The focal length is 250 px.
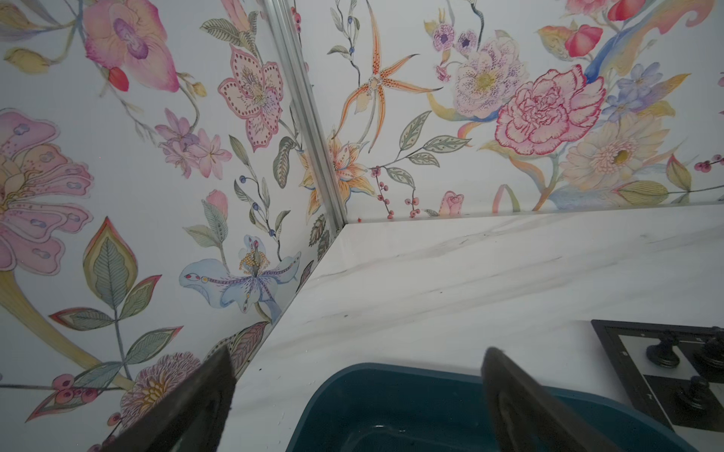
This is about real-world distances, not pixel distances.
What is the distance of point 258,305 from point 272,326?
2.07 inches

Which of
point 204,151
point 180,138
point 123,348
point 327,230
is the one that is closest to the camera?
point 123,348

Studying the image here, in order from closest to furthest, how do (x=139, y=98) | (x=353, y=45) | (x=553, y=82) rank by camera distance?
(x=139, y=98) → (x=553, y=82) → (x=353, y=45)

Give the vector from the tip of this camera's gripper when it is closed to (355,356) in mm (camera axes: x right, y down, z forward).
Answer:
(-3, 106, 217)

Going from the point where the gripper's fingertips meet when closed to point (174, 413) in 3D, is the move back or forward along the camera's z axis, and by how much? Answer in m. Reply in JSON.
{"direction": "back", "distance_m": 0.028}

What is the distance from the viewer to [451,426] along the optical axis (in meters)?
0.212

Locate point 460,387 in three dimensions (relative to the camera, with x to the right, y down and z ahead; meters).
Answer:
(0.078, 0.120, 0.194)

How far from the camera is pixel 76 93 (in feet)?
0.800

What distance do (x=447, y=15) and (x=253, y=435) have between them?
61.5cm

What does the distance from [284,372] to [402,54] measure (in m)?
0.524

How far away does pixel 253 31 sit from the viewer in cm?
44.8

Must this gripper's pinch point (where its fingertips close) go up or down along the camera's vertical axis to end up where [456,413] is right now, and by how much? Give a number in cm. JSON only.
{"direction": "down", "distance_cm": 9.5}

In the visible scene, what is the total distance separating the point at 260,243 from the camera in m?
0.448

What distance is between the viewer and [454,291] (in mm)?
359

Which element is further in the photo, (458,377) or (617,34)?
(617,34)

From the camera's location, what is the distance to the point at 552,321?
286 millimetres

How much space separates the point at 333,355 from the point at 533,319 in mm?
241

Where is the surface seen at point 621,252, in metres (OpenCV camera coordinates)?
(0.359, 0.042, 0.345)

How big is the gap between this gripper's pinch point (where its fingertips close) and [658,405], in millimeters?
257

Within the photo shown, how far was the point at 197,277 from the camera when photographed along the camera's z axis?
346 millimetres

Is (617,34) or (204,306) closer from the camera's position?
(204,306)

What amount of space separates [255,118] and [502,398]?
1.582 feet

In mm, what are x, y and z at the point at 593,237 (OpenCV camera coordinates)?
(355, 24, 383)

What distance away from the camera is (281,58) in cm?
50.9

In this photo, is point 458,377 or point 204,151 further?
point 204,151

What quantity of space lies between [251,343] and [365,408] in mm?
263

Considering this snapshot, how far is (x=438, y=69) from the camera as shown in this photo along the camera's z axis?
46.7 centimetres
